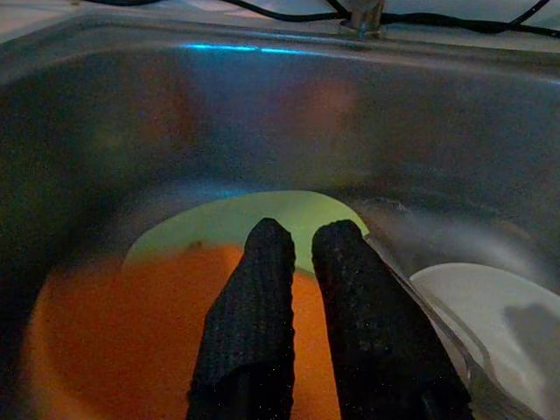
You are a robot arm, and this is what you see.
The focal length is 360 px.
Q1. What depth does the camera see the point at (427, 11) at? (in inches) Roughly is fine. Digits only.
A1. 14

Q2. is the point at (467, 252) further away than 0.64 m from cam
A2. no

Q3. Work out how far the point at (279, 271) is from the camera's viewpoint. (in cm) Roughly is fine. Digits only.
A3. 8

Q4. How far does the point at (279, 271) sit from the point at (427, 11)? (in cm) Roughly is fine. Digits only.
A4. 37

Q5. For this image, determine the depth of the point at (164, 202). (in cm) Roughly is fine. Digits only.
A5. 35

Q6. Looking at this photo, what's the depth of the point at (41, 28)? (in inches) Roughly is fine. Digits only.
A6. 11

